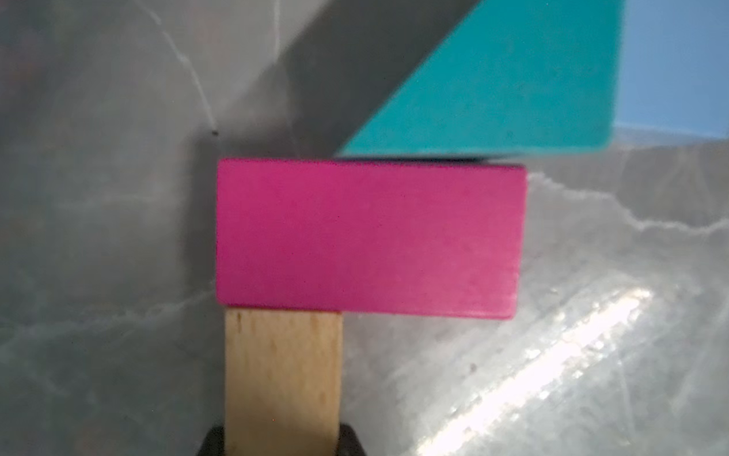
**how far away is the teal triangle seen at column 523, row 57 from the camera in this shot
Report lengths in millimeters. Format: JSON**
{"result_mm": 68}

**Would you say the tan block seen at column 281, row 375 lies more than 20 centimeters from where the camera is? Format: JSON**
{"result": false}

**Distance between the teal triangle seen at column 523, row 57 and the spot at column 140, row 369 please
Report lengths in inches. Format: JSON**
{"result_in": 4.1}

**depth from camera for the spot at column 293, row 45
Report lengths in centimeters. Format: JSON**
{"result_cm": 8.7}

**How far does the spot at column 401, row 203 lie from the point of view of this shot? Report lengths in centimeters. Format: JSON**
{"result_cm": 7.6}

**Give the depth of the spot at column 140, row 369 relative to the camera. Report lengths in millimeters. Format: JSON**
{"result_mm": 91}

